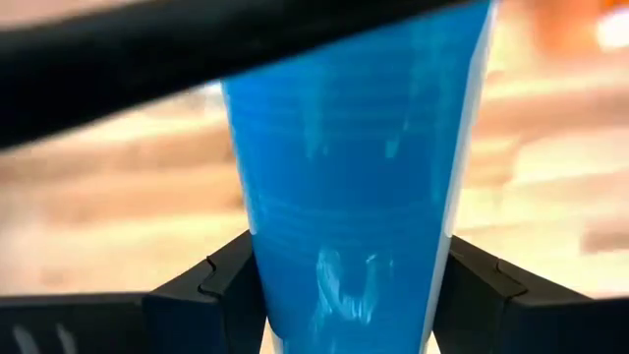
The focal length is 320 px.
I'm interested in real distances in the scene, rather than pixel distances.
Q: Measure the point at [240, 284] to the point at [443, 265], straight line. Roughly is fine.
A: 0.05 metres
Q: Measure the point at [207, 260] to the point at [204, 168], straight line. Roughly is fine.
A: 0.24 metres
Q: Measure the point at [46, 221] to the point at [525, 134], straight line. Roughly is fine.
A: 0.47 metres
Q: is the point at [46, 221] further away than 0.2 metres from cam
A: Yep
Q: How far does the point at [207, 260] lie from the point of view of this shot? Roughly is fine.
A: 0.07 metres
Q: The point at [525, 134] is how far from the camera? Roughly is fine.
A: 0.30 metres
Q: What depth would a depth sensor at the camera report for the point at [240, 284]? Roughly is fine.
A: 0.07 metres
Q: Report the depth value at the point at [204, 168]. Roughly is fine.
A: 0.30 metres
